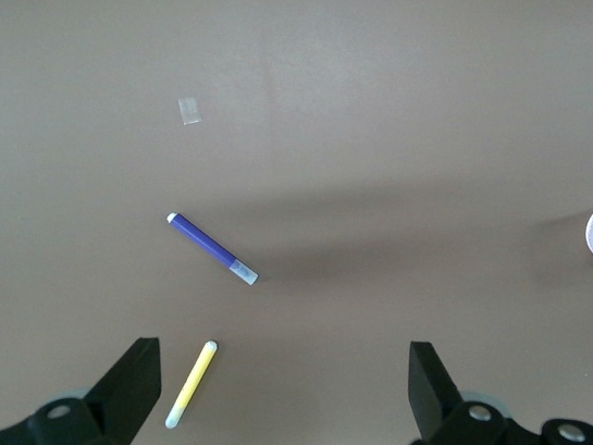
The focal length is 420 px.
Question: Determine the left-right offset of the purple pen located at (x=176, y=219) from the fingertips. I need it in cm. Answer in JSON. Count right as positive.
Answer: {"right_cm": -15.6}

